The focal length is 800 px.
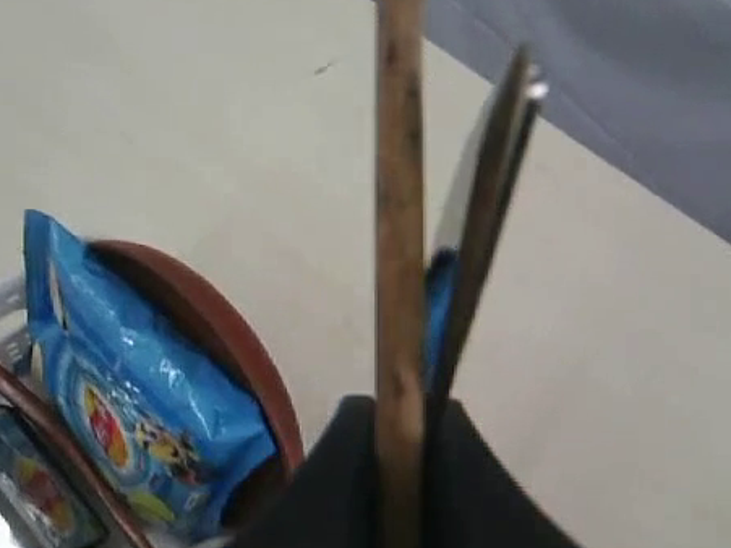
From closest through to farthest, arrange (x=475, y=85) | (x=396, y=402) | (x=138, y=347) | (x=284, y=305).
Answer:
(x=396, y=402) < (x=138, y=347) < (x=284, y=305) < (x=475, y=85)

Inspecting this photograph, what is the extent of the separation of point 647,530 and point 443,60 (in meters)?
0.32

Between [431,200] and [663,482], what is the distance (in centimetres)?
21.3

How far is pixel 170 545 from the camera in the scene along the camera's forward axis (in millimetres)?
386

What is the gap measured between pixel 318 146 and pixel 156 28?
0.13 m

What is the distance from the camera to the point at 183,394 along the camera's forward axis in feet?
0.97

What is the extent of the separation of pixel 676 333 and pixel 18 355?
37.4cm

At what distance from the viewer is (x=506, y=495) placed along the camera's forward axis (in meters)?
0.09

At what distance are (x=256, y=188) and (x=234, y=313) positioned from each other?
19.4 cm

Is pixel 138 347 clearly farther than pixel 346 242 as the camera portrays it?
No

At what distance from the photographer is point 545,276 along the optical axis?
49.5 cm

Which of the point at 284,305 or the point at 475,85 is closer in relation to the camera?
the point at 284,305

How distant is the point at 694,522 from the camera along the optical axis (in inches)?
17.70

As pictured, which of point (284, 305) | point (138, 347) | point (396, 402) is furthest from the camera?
point (284, 305)

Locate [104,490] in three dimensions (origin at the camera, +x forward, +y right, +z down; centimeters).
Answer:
(35.2, -11.3, 9.4)

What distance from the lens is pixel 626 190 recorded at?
534 millimetres

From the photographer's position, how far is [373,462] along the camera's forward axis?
97 millimetres

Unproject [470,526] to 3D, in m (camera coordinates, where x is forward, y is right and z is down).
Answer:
(0.081, 0.011, 0.025)

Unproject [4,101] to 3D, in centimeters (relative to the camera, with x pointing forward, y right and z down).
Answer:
(46.9, -21.0, -10.1)

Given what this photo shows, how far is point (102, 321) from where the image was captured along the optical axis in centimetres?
30.4

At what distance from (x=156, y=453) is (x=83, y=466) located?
0.05 m

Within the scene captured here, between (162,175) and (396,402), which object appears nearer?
(396,402)

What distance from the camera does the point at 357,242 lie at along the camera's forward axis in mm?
478
